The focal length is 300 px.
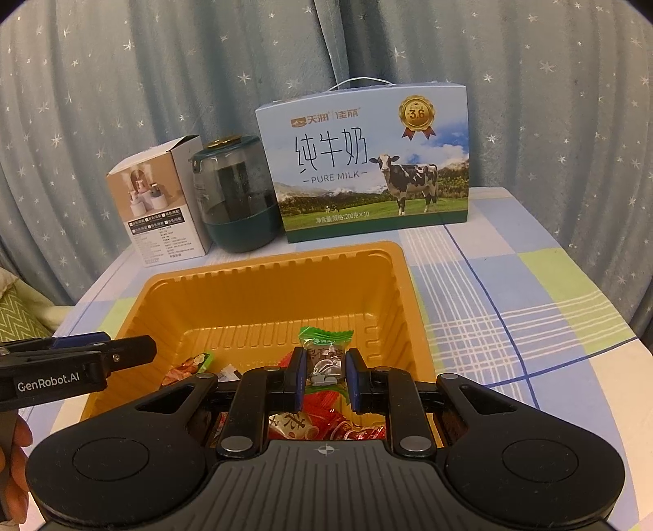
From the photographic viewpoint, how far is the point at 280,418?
0.181 m

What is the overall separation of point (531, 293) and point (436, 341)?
0.437ft

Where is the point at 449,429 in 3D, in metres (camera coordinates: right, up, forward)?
(0.034, -0.040, 0.072)

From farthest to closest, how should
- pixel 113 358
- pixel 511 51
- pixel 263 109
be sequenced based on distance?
pixel 511 51 → pixel 263 109 → pixel 113 358

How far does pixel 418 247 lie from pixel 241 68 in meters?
0.517

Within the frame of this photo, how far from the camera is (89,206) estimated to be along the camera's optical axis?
0.642 m

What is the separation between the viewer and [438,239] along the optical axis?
390 mm

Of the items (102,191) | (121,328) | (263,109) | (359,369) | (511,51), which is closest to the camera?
(359,369)

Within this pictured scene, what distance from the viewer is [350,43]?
0.445 metres

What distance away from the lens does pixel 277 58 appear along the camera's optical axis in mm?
404

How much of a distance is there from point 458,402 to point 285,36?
0.542 m

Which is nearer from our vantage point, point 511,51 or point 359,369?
point 359,369

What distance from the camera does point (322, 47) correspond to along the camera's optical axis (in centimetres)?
39.4

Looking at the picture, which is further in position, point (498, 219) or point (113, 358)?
point (498, 219)

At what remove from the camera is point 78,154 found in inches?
21.80

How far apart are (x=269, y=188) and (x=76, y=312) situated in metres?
0.404

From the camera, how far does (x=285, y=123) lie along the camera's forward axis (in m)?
0.344

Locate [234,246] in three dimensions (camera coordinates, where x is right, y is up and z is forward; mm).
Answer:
(-134, 53, 436)

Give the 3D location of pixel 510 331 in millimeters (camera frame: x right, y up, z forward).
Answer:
(177, -47, 252)

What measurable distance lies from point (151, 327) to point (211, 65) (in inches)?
21.00

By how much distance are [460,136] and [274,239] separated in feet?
1.015

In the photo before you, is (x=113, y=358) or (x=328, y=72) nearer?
(x=113, y=358)

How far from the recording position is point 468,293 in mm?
304
